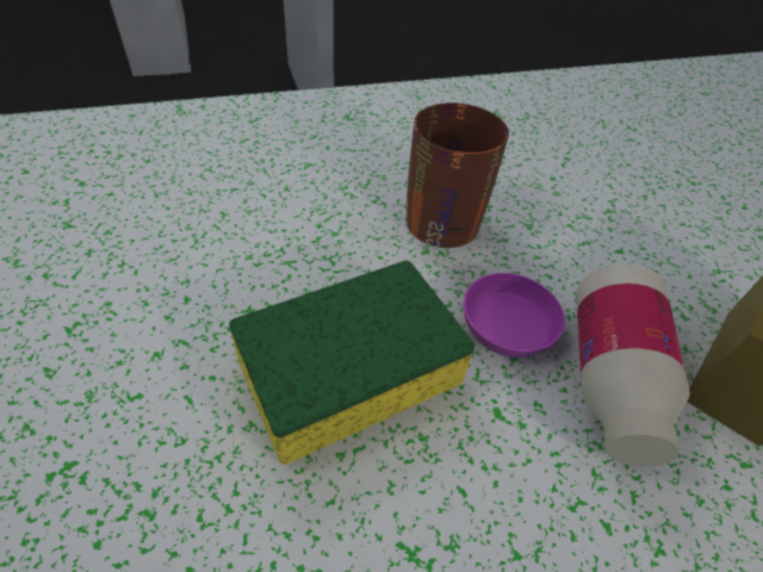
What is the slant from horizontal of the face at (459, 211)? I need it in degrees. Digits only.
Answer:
88
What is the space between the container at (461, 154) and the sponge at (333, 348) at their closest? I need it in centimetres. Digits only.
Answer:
5.2
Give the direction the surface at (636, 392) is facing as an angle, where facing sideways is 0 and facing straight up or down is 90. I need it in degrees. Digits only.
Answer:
53
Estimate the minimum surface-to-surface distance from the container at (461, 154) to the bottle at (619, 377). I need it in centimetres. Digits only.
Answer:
7.8
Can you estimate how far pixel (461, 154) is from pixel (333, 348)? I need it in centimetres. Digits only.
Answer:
13.4
